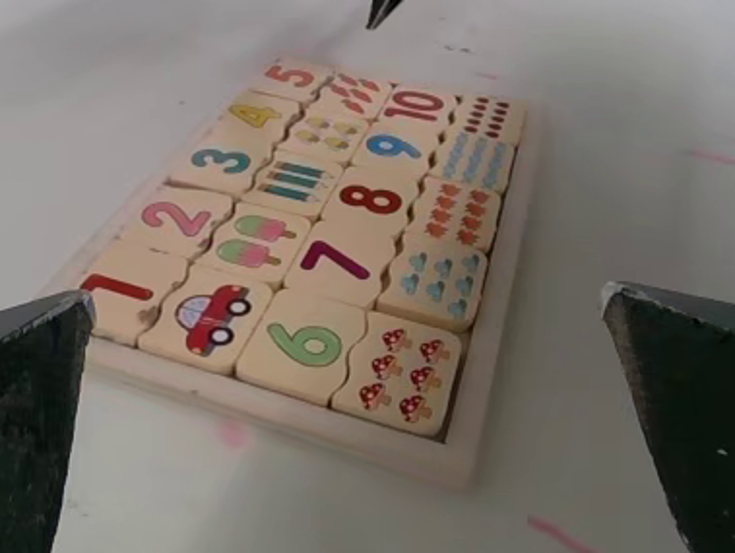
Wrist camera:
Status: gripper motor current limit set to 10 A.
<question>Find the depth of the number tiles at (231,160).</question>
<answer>About 272 mm</answer>
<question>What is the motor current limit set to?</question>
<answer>The motor current limit is set to 10 A.</answer>
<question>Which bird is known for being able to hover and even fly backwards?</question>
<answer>The hummingbird</answer>
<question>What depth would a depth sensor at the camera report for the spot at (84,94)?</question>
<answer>About 305 mm</answer>
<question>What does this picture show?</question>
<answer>A wooden tray of puzzle tiles with numbers and matching pictures sits on a pale surface, with dark gripper fingers at the edges of the view.</answer>
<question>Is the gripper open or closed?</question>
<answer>The gripper is open, with its fingers spread wide apart.</answer>
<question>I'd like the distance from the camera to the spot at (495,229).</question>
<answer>About 259 mm</answer>
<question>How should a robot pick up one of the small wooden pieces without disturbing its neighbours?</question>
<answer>Grip it gently and lift straight up.</answer>
